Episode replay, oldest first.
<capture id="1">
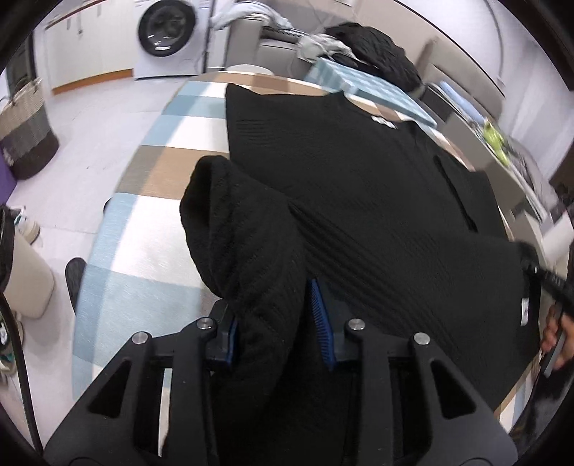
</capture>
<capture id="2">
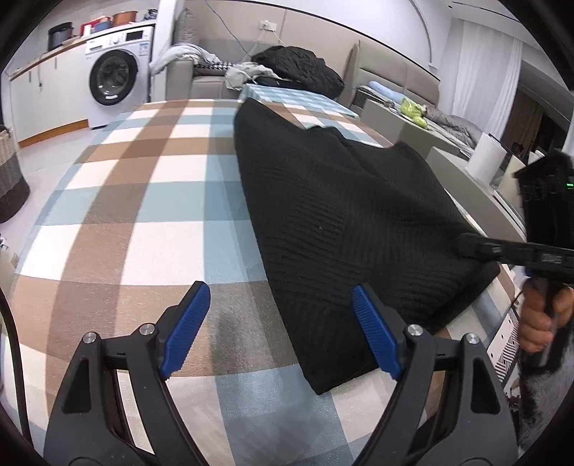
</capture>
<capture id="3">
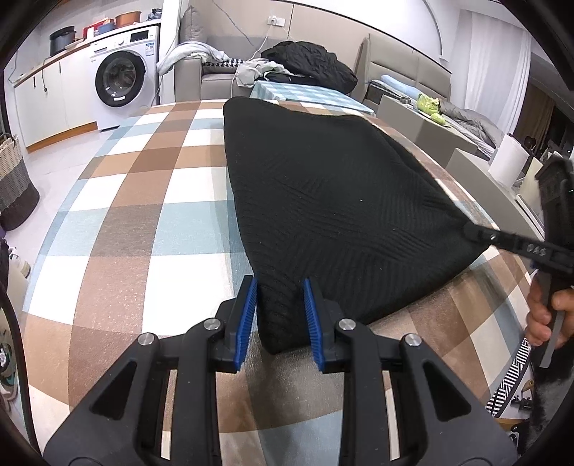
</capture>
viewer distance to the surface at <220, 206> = 8.9 inches
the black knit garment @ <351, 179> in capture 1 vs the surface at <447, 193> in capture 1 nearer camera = the black knit garment @ <351, 179> in capture 1
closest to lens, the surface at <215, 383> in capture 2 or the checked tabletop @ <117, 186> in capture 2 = the surface at <215, 383> in capture 2
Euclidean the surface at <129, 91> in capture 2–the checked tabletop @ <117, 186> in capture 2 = 78.3 inches
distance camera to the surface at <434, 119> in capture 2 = 83.3 inches
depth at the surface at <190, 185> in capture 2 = 9.6 inches
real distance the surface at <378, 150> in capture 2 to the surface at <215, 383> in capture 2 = 20.2 inches
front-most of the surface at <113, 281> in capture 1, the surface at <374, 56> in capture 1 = the surface at <113, 281> in capture 1
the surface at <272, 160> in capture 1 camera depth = 8.1 inches
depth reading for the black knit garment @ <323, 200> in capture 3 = 8.5 inches
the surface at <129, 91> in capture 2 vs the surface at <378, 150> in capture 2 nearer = the surface at <378, 150> in capture 2
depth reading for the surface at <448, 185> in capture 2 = 19.3 inches
